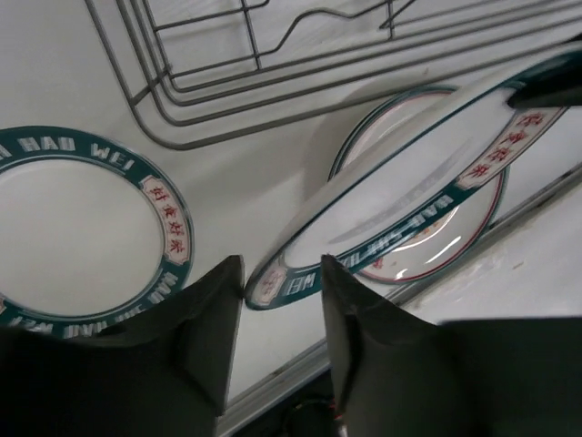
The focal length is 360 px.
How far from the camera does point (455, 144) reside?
18.4 centimetres

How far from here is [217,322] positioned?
0.330 feet

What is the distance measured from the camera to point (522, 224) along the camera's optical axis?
0.44 meters

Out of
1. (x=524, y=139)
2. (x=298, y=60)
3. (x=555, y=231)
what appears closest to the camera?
(x=524, y=139)

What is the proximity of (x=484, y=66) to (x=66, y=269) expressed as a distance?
1.364ft

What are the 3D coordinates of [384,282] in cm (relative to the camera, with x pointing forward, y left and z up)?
(40.0, -10.2, -6.6)

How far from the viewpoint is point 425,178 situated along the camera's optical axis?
201 millimetres

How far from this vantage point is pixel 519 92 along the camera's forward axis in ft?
0.48

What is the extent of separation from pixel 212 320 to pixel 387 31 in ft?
0.97

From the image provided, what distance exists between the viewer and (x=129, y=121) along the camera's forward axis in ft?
0.87

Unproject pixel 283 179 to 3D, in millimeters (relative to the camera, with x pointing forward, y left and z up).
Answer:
(322, 9, 40)

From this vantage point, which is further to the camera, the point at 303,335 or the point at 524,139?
the point at 303,335

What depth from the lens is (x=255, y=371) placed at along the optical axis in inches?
15.91

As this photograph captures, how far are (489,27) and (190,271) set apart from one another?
13.75 inches

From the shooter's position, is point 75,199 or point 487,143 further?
point 75,199

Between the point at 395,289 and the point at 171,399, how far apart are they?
15.23 inches

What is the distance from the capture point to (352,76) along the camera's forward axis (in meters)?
0.30

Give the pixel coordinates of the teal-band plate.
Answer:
(400, 182)
